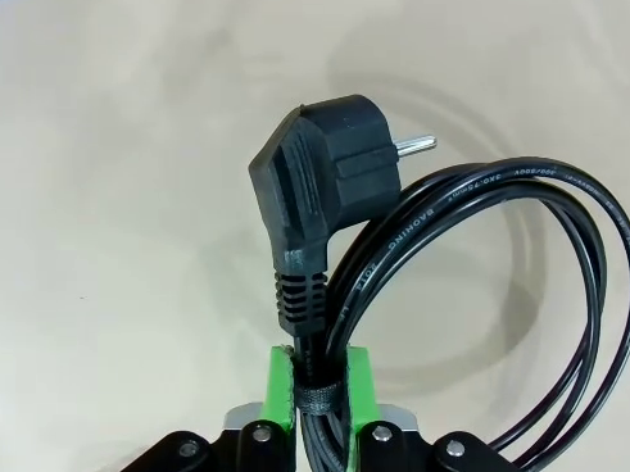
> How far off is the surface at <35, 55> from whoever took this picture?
20.2cm
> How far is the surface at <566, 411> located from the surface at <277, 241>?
15.2cm
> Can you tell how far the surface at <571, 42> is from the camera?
19.3cm
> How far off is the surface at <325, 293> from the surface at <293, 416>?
3.9cm
